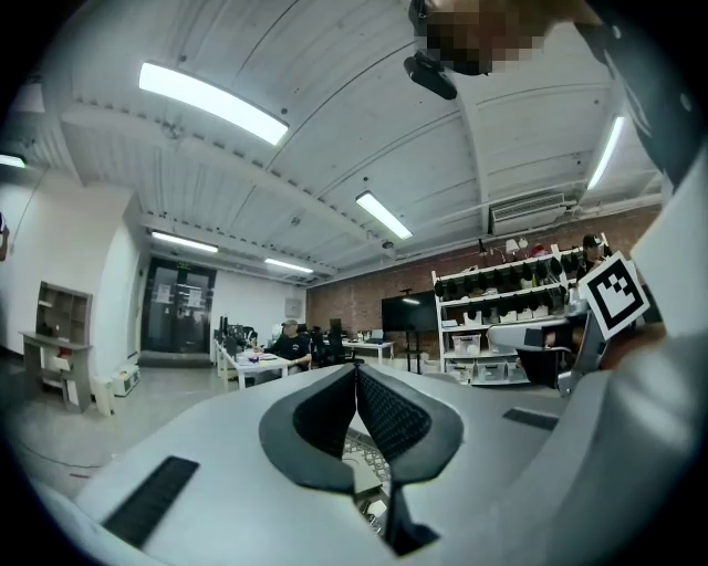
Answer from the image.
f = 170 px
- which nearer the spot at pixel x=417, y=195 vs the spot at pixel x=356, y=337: the spot at pixel x=417, y=195
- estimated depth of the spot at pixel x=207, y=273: 3.5 m
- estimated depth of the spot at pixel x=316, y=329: 4.0 m
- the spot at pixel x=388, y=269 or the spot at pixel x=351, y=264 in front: the spot at pixel x=388, y=269
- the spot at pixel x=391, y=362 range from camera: 3.4 m
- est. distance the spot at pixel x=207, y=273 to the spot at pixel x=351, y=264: 3.9 m
